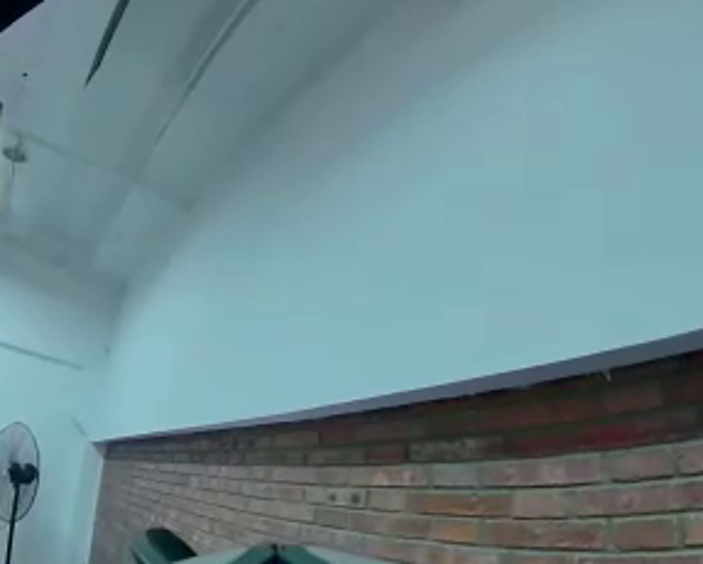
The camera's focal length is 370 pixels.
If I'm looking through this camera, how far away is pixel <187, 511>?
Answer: I'd say 1.323 meters.
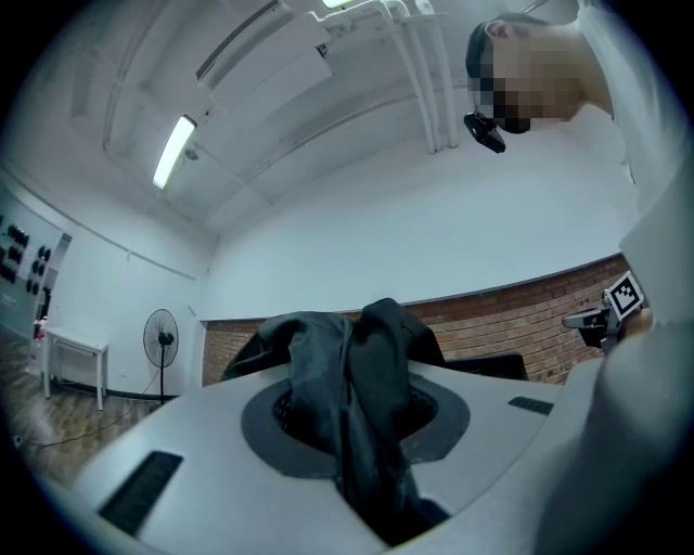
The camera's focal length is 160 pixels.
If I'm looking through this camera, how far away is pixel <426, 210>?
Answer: I'd say 1.064 meters.
